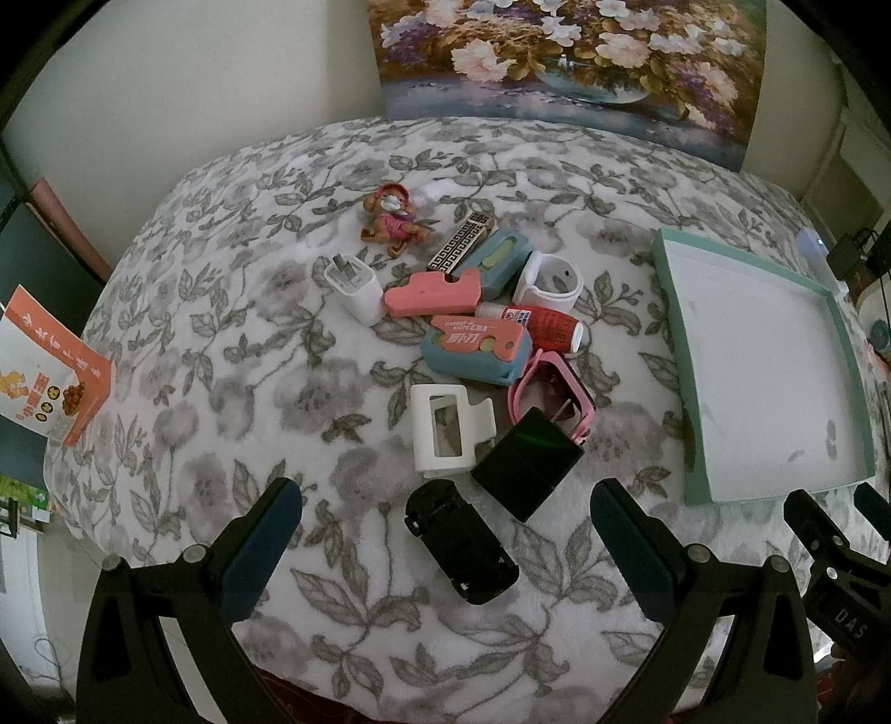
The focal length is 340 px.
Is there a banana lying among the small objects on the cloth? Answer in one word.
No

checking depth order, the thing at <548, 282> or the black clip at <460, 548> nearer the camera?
The black clip.

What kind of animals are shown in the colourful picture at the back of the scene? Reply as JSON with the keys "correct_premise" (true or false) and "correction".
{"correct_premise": false, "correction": "The picture shows flowers, not animals."}

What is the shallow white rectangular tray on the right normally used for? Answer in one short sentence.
It is used to hold or carry items.

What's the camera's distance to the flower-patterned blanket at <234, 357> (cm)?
25.4 centimetres.

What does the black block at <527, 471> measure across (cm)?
5.3 centimetres.

